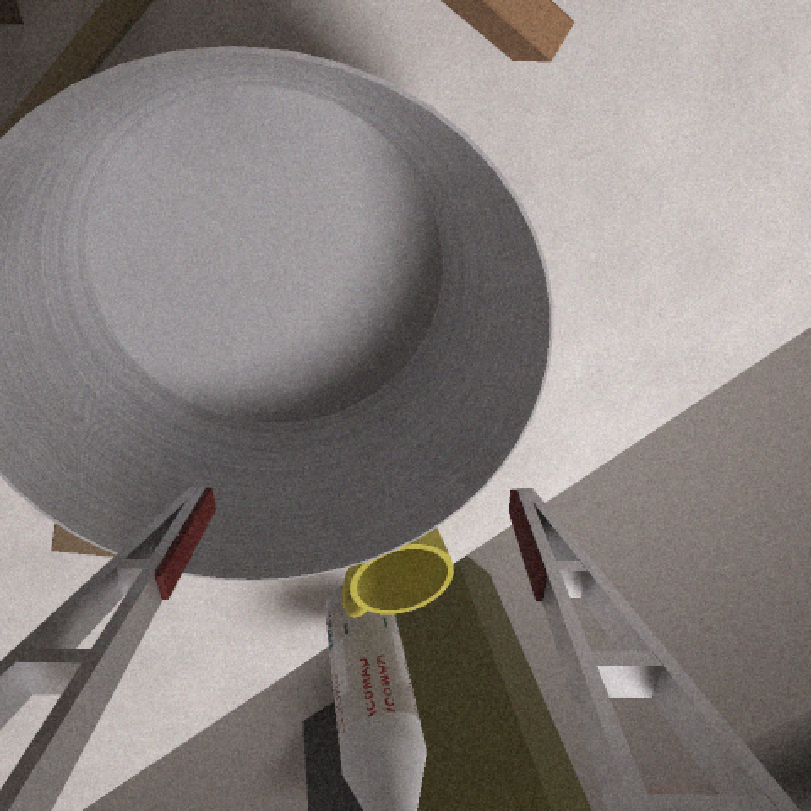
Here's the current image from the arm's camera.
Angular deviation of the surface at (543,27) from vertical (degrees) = 90 deg
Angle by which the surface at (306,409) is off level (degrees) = 1 deg
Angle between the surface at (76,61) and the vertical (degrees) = 90 deg
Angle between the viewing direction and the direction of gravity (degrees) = 36 deg
